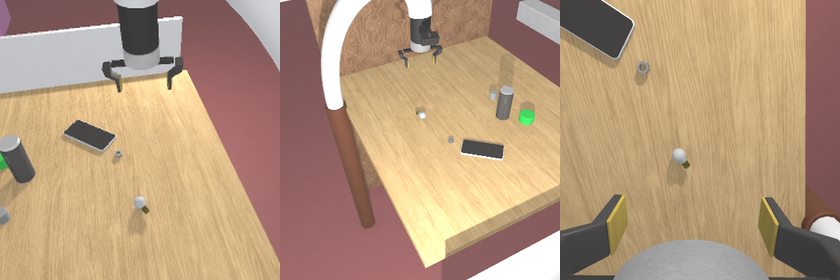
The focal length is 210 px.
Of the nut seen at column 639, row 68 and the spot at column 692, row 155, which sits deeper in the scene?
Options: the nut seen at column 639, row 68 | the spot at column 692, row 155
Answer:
the spot at column 692, row 155
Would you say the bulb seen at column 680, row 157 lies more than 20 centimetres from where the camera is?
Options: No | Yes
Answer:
Yes
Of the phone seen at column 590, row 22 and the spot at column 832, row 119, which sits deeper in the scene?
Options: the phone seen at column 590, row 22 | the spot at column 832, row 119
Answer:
the spot at column 832, row 119
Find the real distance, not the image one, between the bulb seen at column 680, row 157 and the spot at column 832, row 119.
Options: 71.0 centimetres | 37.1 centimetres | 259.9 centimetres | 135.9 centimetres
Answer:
135.9 centimetres
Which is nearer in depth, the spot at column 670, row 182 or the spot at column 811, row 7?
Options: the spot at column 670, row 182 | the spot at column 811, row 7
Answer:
the spot at column 670, row 182
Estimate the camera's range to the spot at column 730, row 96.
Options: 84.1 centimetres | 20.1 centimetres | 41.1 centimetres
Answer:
41.1 centimetres
